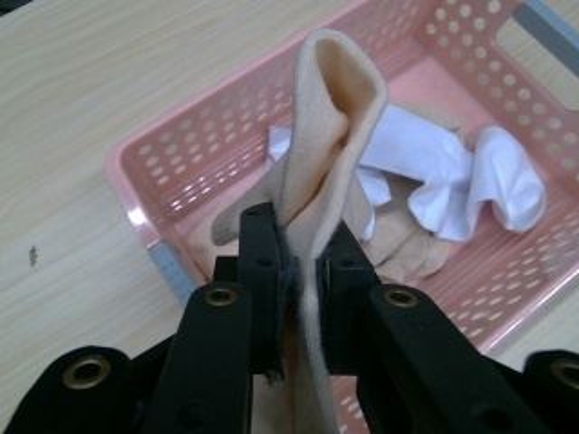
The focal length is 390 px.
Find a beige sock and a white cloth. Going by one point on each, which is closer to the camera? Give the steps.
Beige sock: pixel (310, 185), depth ≈ 9.8 cm
White cloth: pixel (415, 149), depth ≈ 27.1 cm
Compare the depths: 9.8 < 27.1
Closer: beige sock
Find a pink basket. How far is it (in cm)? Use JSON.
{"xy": [187, 163], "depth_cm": 28.9}
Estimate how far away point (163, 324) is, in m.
0.283
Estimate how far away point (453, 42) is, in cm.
31.9
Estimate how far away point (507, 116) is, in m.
0.313
